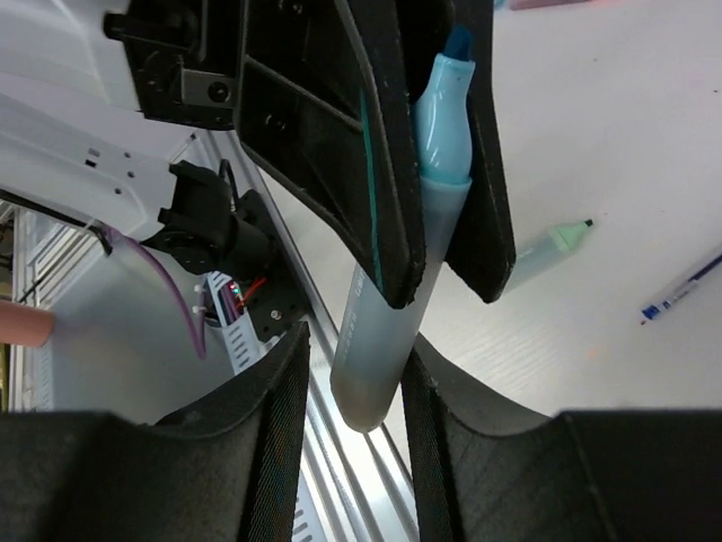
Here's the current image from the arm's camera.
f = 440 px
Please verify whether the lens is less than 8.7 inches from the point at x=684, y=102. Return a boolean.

false

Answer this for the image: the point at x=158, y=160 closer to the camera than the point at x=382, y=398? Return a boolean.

false

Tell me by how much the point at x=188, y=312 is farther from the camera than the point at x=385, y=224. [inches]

18.7 inches

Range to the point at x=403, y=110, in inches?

3.1 inches

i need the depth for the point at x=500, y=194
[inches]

3.4 inches

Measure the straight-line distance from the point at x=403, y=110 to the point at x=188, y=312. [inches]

20.9 inches

